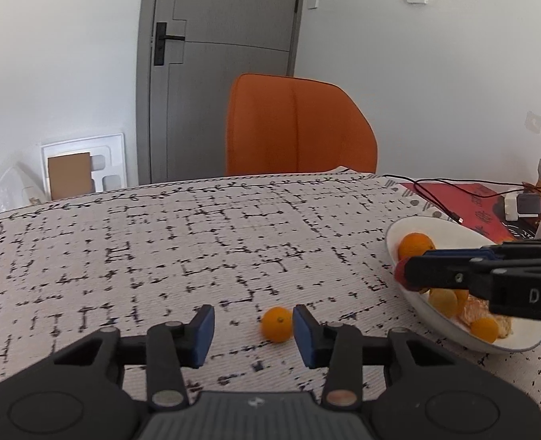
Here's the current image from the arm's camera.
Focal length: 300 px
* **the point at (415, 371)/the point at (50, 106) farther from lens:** the point at (50, 106)
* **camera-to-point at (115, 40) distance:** 44.0 inches
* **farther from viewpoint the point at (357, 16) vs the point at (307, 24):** the point at (307, 24)
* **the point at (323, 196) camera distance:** 16.3 inches
